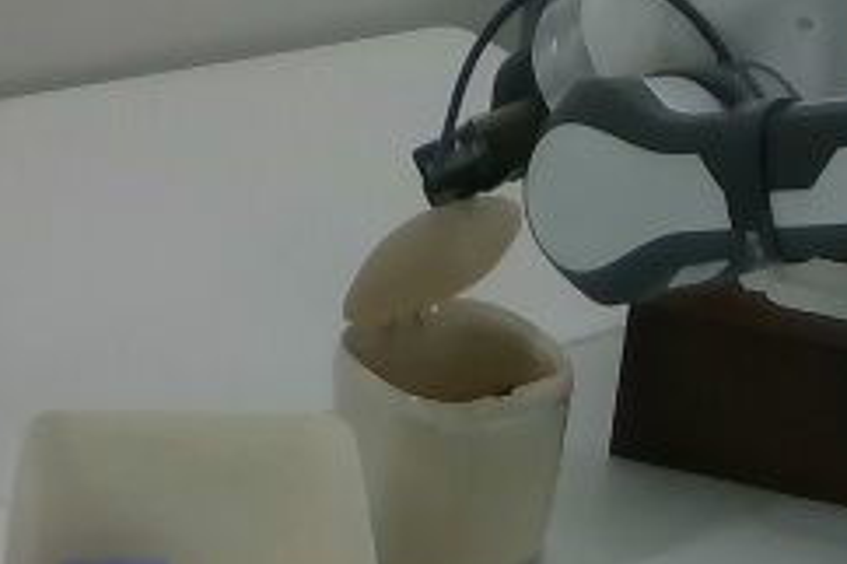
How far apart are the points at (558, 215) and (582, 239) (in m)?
0.016
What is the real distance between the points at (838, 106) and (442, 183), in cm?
34.7
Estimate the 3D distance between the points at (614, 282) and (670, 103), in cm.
8.1
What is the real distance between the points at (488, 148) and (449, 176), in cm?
3.1
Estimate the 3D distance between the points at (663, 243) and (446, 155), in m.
0.266
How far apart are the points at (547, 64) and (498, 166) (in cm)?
11.1
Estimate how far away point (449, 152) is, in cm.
114.9
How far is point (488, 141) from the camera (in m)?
1.138
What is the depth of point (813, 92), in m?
0.965
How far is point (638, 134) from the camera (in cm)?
91.2
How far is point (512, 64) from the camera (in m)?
1.114
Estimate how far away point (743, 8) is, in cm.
95.9
